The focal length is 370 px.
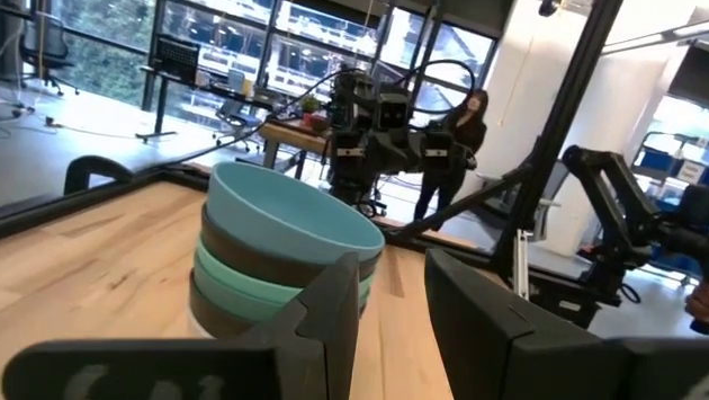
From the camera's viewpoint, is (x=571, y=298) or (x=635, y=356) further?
(x=571, y=298)

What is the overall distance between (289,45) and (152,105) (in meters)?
1.966

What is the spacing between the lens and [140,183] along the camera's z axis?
2.176ft

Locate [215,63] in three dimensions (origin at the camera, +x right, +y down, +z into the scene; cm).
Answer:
(-174.0, -170.5, 457.1)

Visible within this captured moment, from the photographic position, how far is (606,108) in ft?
13.951

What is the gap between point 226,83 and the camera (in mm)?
4600

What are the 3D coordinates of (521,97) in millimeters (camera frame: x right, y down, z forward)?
(2073, -1269, 4494)

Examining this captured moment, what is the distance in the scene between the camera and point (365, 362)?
38.9cm

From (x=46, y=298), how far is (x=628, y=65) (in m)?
5.371

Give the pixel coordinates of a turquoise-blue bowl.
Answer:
[287, 211]

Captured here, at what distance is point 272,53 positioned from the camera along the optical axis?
458.0cm

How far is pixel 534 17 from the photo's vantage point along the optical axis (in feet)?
14.087

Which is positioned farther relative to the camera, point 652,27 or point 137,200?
point 652,27

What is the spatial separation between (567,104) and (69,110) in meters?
5.452

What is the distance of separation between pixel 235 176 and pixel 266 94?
15.141 feet

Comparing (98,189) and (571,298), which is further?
(571,298)

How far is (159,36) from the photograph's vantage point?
4.267 metres

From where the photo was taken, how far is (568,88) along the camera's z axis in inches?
26.72
